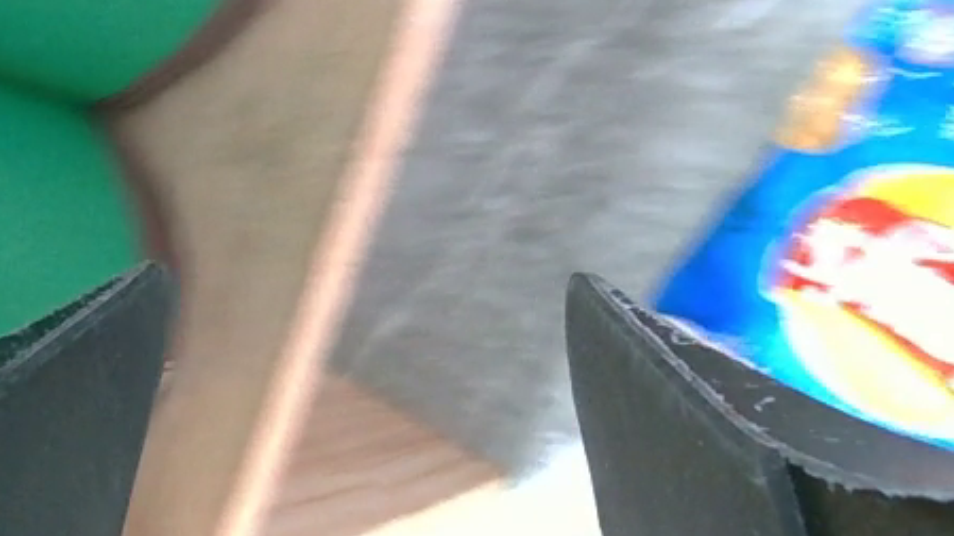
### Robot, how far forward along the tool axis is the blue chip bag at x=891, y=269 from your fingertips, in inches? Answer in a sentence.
Counting only the direction the gripper points, the blue chip bag at x=891, y=269 is ahead of the jaw tips by 3.9 in.

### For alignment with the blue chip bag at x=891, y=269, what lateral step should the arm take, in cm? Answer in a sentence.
In the left-right direction, the blue chip bag at x=891, y=269 is displaced from the claw by 19.4 cm right.

